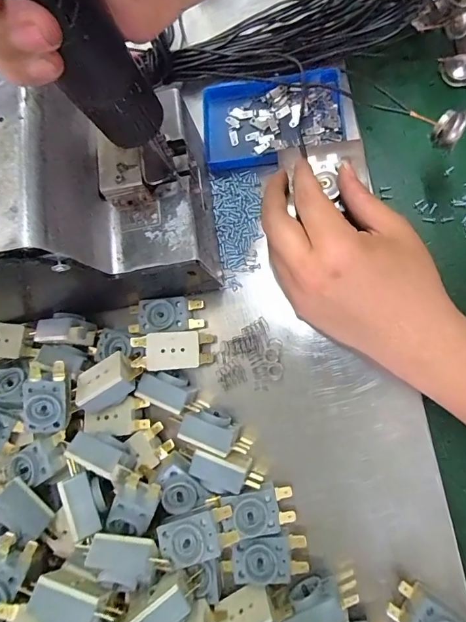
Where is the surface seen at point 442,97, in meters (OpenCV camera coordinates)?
(0.184, -0.188, 0.313)

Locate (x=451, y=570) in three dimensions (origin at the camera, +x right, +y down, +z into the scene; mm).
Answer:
(142, 167, 254)

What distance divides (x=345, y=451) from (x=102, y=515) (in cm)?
16.6

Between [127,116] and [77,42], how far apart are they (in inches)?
1.51

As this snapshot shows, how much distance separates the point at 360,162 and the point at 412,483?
22.7cm

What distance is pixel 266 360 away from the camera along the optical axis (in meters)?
0.282

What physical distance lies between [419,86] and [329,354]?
25.2 cm

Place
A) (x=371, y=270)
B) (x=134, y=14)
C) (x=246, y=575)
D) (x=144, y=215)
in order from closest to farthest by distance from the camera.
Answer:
(x=134, y=14) → (x=371, y=270) → (x=144, y=215) → (x=246, y=575)

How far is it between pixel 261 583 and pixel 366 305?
0.187m

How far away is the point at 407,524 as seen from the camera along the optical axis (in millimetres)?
260

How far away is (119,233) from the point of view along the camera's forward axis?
0.237 meters

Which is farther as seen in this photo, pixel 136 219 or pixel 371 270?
pixel 136 219

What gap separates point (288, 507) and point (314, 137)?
0.278 metres

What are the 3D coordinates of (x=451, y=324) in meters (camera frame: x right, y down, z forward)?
(0.127, 0.007, 0.217)

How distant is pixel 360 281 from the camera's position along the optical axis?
0.713 ft

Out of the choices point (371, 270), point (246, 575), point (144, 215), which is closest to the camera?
point (371, 270)

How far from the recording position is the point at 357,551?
264 mm

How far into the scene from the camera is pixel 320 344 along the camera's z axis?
28.1 cm

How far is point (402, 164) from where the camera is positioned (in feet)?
1.019

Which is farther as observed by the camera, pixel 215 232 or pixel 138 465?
pixel 215 232

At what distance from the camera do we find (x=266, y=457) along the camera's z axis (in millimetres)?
282

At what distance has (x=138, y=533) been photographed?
9.84 inches
